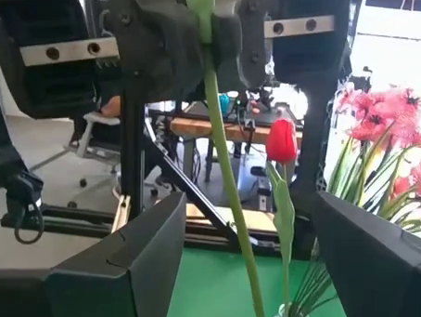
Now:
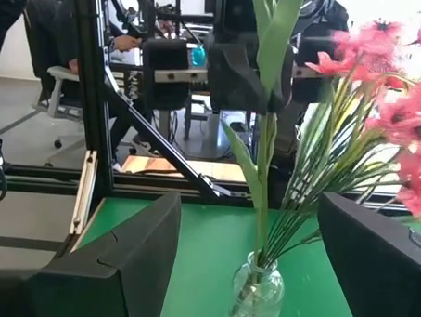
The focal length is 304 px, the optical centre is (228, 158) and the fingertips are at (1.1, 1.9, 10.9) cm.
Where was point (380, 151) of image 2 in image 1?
[414, 211]
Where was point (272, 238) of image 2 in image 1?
[302, 292]
